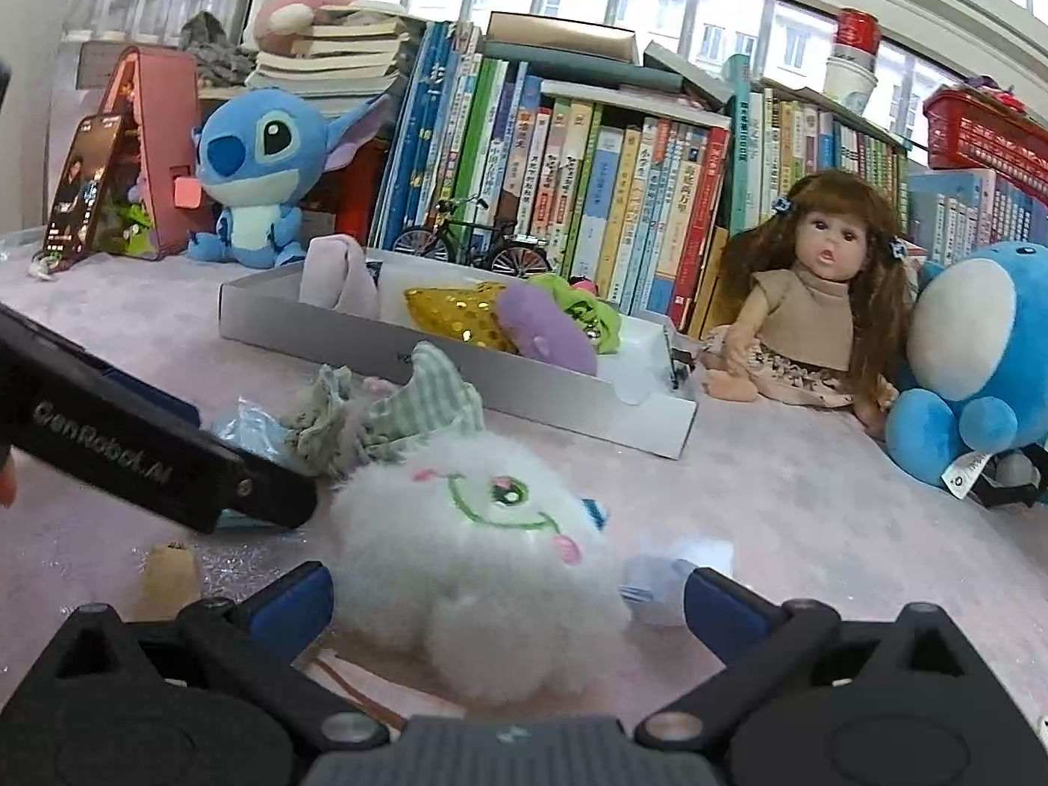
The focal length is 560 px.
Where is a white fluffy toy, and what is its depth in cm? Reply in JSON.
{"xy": [479, 537], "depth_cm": 14.3}
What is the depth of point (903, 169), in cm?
46.8
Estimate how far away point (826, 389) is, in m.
0.46
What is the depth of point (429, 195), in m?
0.57
